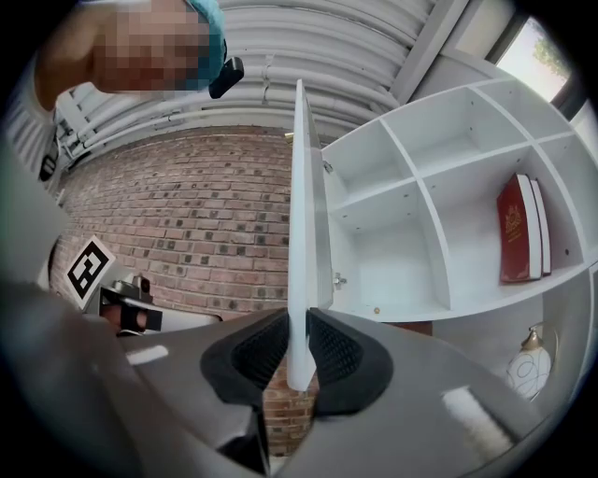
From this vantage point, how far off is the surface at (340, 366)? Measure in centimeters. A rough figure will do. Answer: 6 cm.
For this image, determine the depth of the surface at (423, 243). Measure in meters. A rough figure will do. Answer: 0.40 m.
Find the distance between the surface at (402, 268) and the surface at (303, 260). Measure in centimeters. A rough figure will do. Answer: 50 cm.
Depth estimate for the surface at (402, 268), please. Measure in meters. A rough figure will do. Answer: 0.44 m.
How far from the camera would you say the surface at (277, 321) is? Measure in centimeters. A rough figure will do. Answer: 9 cm.
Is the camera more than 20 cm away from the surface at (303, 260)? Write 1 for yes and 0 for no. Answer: 0
